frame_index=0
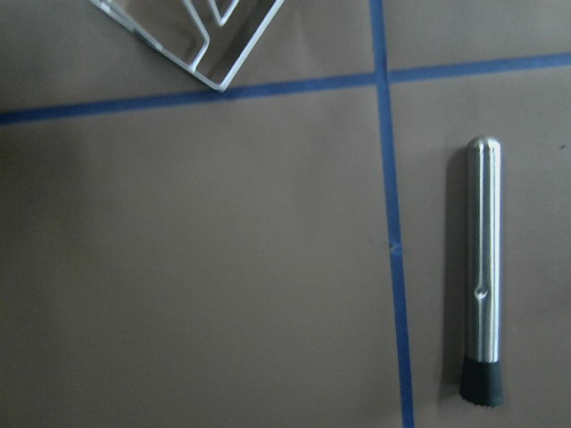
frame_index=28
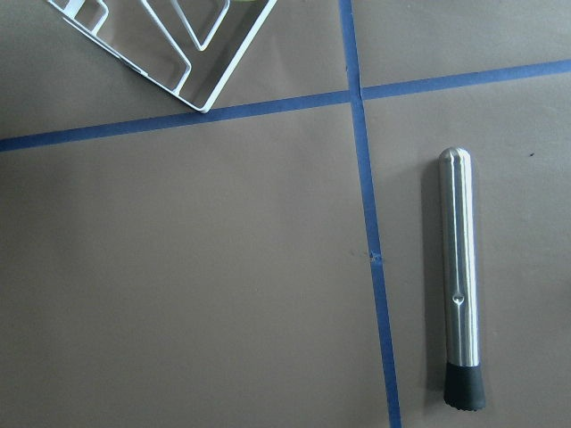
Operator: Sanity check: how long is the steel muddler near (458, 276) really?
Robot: 20.7 cm
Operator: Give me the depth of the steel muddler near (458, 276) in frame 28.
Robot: 32.6 cm
